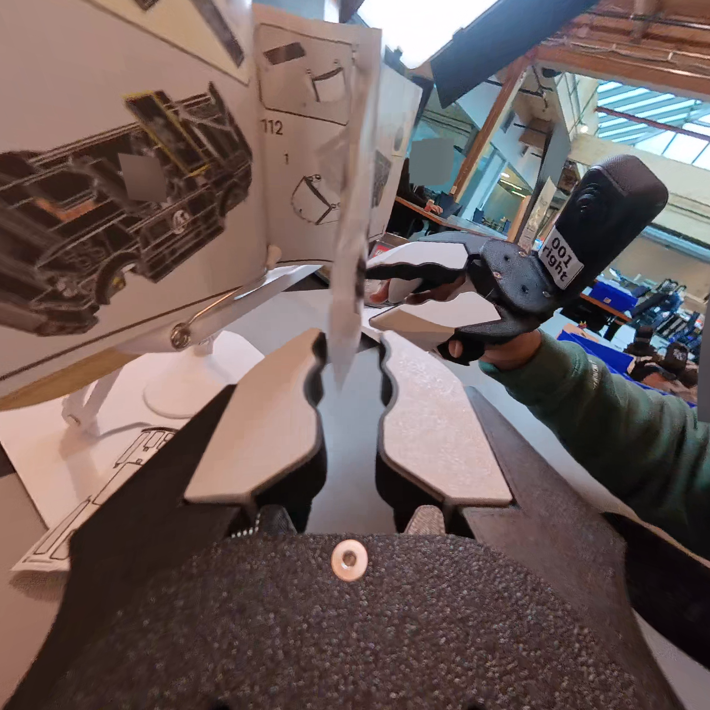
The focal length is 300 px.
Of the two, the white stand at x=199, y=369 and the point at x=54, y=520, the one nearest the camera is the point at x=54, y=520.
Checking the point at x=240, y=392 against the point at x=645, y=203, the farther from the camera turns out to be the point at x=645, y=203.
Looking through the camera, the point at x=198, y=53 is about 10 cm away.
The point at x=38, y=425 lies at roughly 22 cm from the camera.
From the look of it, the point at x=483, y=499 is 6 cm from the camera.
The estimated depth of the point at x=657, y=302 from the camera is 257 cm.
